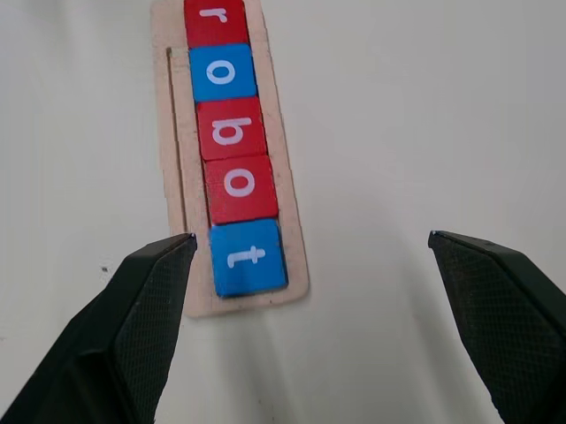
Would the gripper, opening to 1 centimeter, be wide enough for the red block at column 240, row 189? no
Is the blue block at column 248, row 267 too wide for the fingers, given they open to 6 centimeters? no
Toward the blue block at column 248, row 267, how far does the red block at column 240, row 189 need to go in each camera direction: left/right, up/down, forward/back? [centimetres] right by 0.4, down by 3.2, back by 0.7
